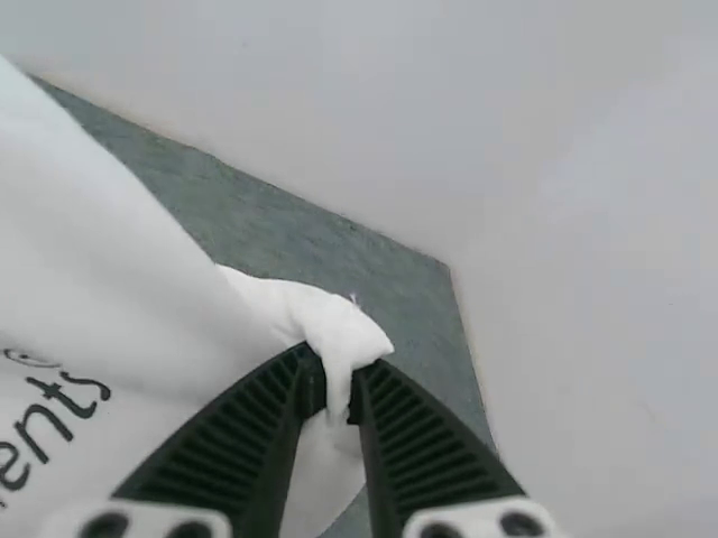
Let me know whether pixel (457,194) is farther from the camera than 30 centimeters. Return a boolean.
Answer: true
Let me know whether pixel (390,62) is farther from the camera than 34 centimeters. Return a boolean.
Answer: true
Let me know whether pixel (384,432) is farther from the camera than 5.3 centimeters. Return a boolean.
Answer: true
Let me know whether pixel (619,102) is farther from the camera than 80 centimeters. Return a boolean.
Answer: false
Let me know whether pixel (453,38) is farther from the camera than 40 centimeters. Return a boolean.
Answer: true
Let me know whether pixel (619,205) is farther from the camera than 30 centimeters. Return a boolean.
Answer: true
Please give distance of pixel (453,38) from pixel (581,83).
Answer: 15.8 centimeters
please estimate depth for pixel (581,83)
Answer: 56.0 centimeters
